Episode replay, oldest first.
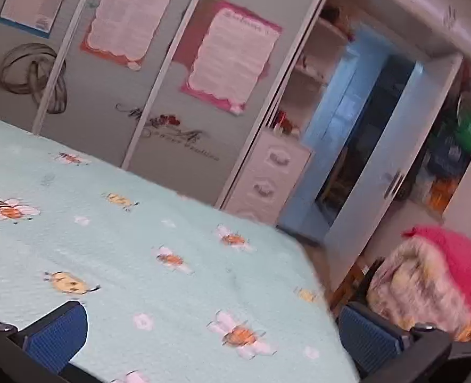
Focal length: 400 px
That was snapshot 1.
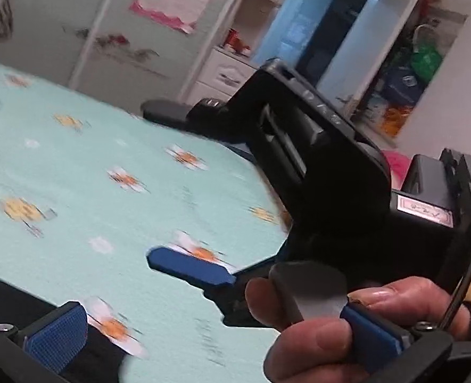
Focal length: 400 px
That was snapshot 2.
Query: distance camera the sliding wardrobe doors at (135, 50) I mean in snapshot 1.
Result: 2.32 m
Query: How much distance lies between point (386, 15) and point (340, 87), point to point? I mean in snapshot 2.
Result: 0.68 m
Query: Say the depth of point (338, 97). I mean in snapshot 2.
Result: 2.80 m
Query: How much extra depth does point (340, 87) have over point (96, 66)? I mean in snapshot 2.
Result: 0.57 m
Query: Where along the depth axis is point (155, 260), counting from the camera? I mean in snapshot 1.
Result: 1.15 m
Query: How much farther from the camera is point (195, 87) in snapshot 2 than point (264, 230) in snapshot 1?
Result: 0.69 m
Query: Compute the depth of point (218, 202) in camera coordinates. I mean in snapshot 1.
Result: 2.63 m
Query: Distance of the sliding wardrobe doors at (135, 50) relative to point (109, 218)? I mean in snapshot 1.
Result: 1.45 m
